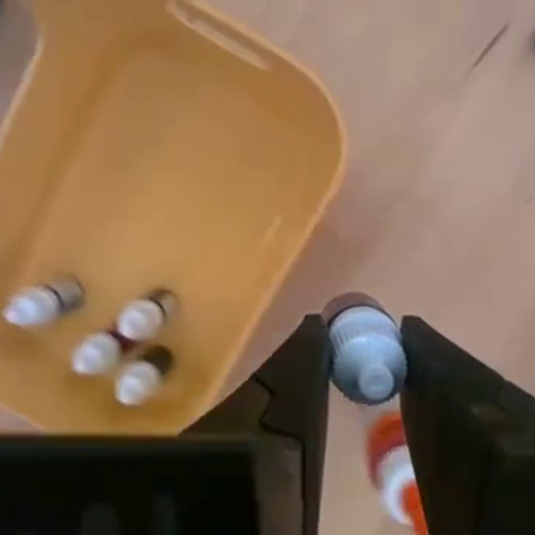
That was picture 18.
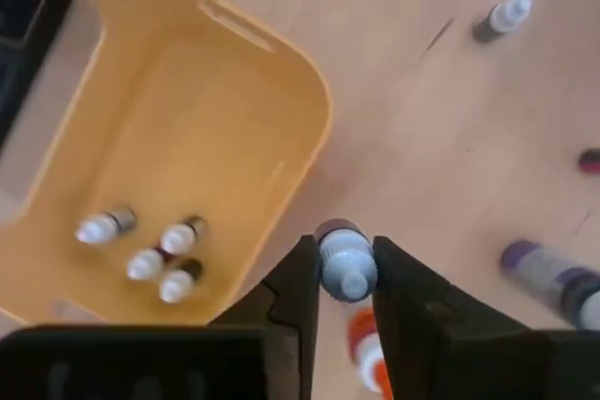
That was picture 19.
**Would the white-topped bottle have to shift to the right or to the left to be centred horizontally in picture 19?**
Right.

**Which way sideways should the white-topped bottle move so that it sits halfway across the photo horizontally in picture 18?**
Right.

